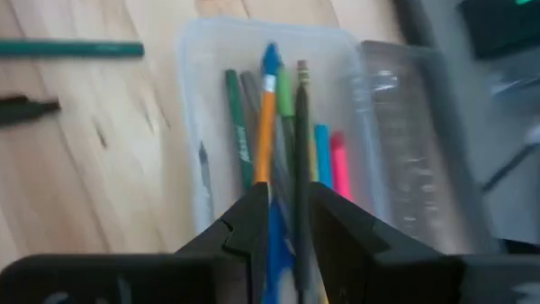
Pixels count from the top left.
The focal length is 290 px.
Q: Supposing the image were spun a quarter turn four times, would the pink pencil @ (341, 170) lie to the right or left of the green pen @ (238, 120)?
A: right
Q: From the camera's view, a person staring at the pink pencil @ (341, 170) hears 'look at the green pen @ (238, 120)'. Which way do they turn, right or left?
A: left
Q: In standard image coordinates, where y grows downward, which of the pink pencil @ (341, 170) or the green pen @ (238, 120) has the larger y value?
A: the pink pencil
